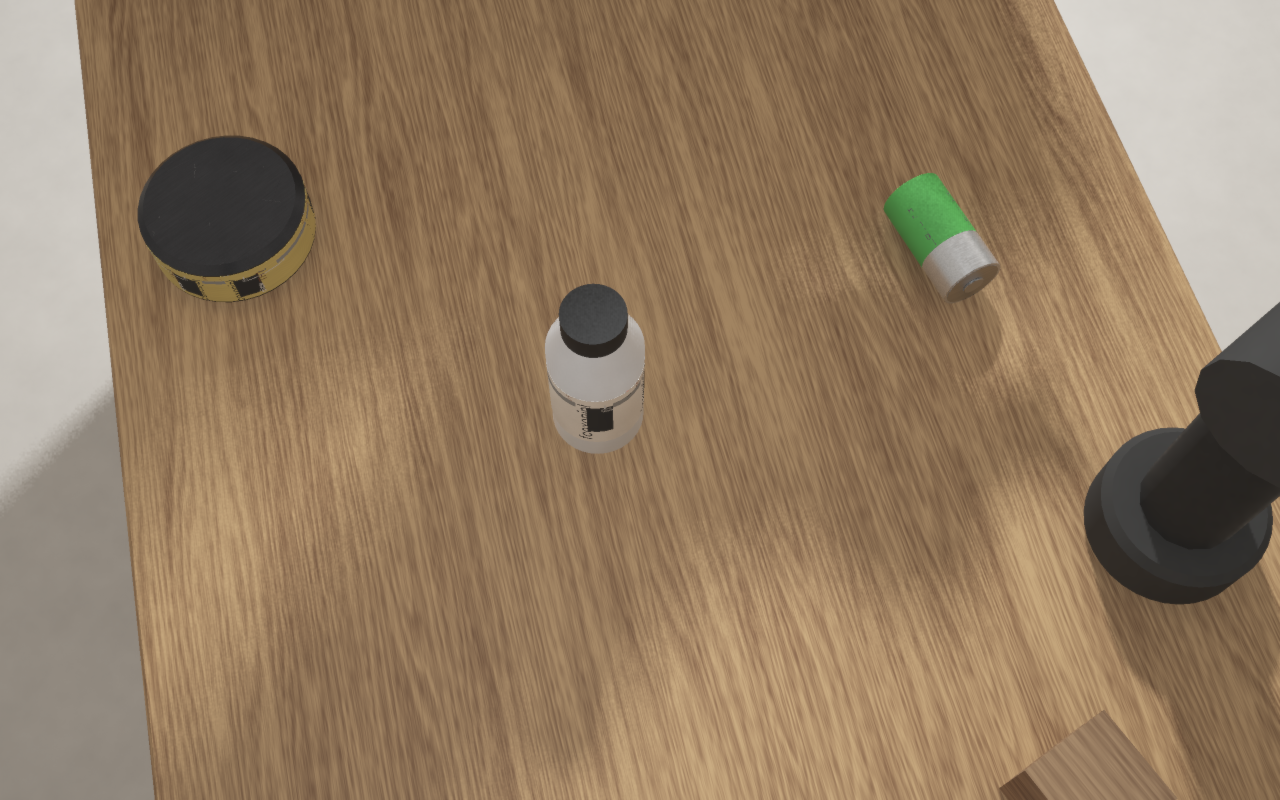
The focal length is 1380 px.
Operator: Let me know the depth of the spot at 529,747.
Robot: 62.4 cm
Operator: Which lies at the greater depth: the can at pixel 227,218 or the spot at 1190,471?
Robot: the can at pixel 227,218
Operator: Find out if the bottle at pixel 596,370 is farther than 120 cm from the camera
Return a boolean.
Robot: false
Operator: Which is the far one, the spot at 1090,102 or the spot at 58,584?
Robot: the spot at 58,584
